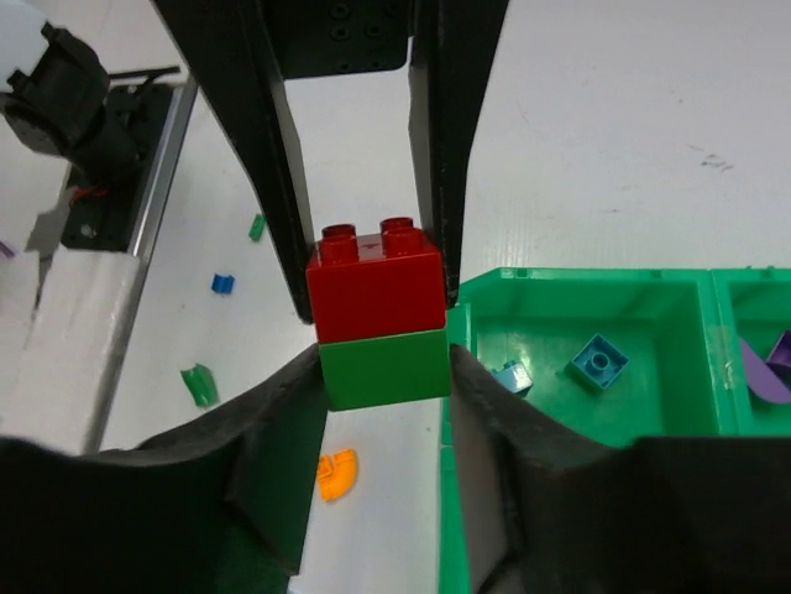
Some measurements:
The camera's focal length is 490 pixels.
The red lego at pixel (375, 285) — how wide is it in reality (millimetres)? Format: JSON

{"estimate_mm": 31}

What's the depth of the green tray at pixel (676, 322) in this frame (millimetres)? Format: JSON

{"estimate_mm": 351}

Longest side of the green brick at pixel (402, 368) — how long (millimetres)? Format: JSON

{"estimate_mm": 31}

